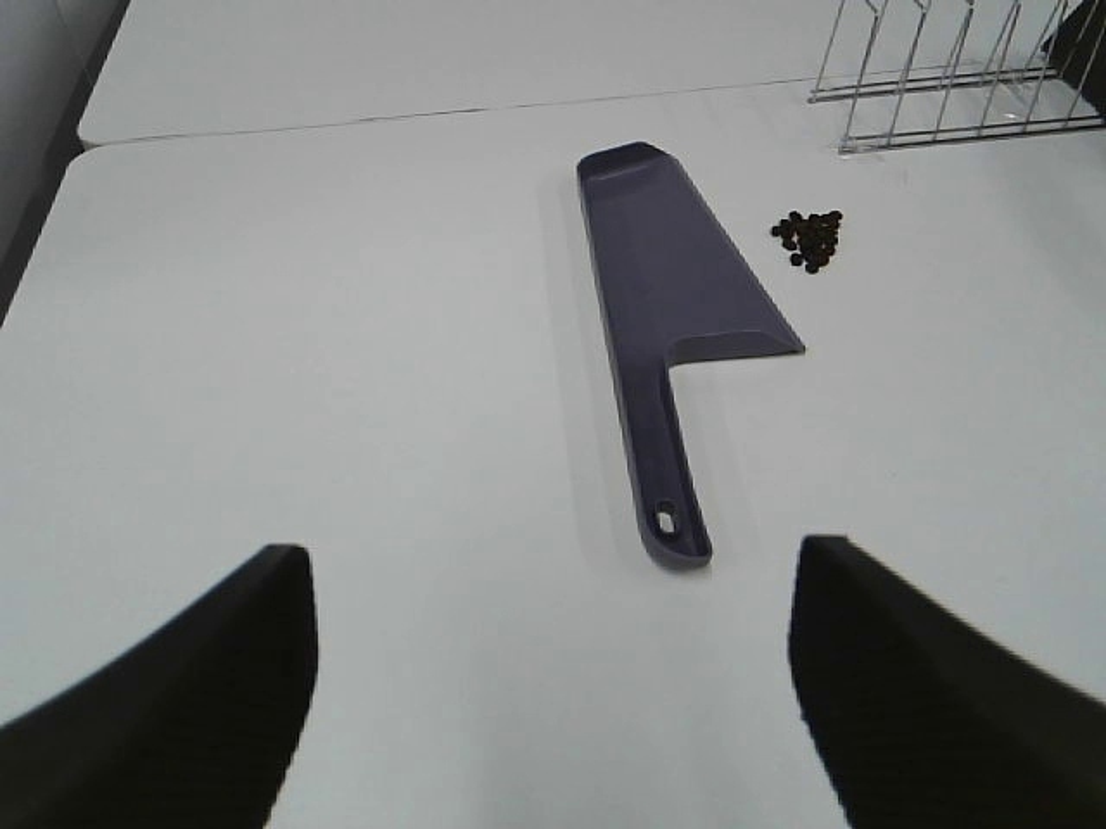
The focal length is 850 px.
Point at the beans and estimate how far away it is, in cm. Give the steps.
Pixel: (809, 237)
Opposite edges: (781, 242), (837, 242)
Size in pixels = 837 - 781 = 56 px
Actual size ~ 3.6 cm
Distance from the camera = focal length * actual size / size in pixels = 850 * 3.6 / 56 = 54.6 cm
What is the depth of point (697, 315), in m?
0.52
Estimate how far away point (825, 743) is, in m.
0.11
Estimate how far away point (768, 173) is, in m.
0.62
